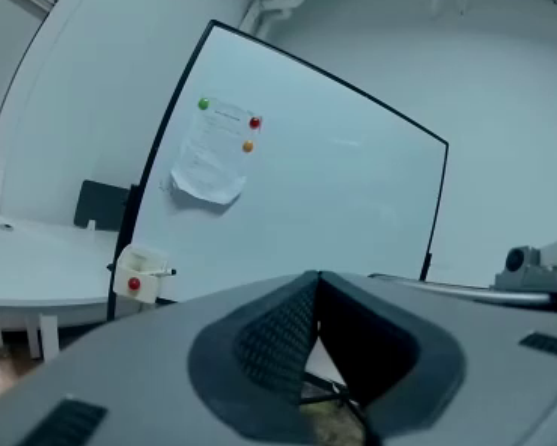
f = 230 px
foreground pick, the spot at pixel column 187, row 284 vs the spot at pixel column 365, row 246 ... the spot at pixel column 187, row 284
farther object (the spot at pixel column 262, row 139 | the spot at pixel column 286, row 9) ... the spot at pixel column 286, row 9
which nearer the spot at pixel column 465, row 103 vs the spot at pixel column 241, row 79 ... the spot at pixel column 241, row 79
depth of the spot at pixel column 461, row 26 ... 973 millimeters
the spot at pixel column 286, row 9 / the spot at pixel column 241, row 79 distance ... 1530 millimeters
